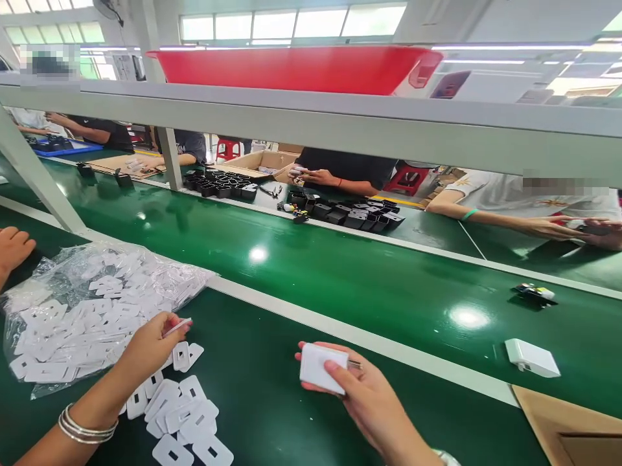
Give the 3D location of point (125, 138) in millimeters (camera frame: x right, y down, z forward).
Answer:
(-1429, -998, 1342)

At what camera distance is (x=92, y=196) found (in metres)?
1.500

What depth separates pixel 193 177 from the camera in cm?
86.5

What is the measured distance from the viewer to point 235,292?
1.484ft

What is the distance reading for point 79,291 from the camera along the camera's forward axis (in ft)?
1.097

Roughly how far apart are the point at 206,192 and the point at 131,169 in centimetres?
37.8

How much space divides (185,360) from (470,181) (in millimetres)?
1377

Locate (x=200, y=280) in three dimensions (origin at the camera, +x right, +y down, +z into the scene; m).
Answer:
(-0.236, 0.140, 0.425)

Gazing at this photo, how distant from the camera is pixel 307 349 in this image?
292mm

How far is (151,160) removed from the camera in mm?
801

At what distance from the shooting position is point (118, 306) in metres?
0.326

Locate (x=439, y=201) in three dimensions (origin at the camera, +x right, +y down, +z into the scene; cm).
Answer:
(54.5, -18.7, 117.7)

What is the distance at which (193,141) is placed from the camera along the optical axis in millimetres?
1100

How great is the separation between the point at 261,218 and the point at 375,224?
39.9 cm

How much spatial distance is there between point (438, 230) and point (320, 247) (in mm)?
559

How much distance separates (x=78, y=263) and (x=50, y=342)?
0.767ft

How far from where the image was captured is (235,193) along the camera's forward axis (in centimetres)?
85.2
